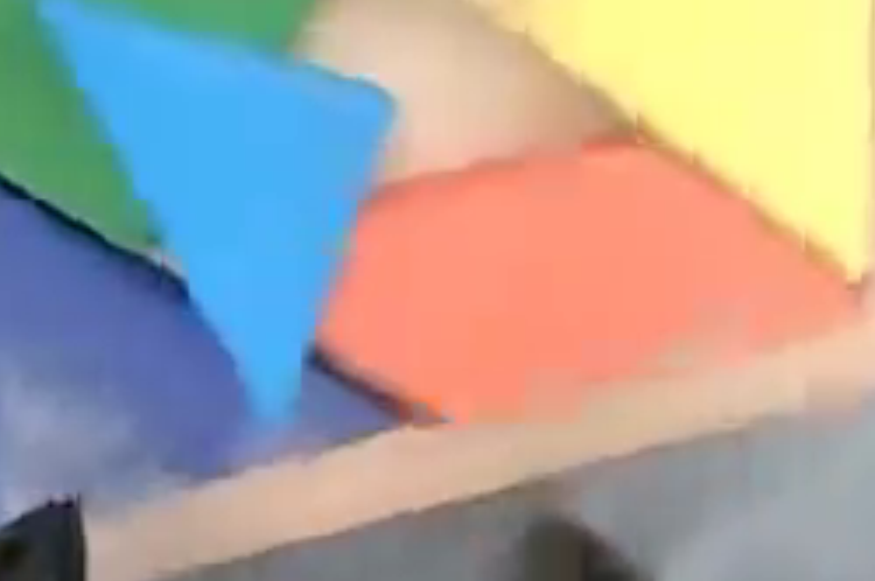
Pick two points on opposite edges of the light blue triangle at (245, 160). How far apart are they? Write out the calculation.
Physical size: about 2.4 cm
Edge pixels: (148, 215), (378, 87)
Size in pixels = sqrt((378 - 148)^2 + (215 - 87)^2) = 263 px
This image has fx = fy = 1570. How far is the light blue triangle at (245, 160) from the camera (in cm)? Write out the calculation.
Distance = focal length * physical size / size in pixels = 1570 * 2.4 / 263 = 14.3 cm
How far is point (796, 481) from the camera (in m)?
0.186
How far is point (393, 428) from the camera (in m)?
0.165
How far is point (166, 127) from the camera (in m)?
0.139
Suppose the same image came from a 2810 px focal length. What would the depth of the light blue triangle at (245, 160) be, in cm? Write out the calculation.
Distance = focal length * physical size / size in pixels = 2810 * 2.4 / 263 = 25.6 cm
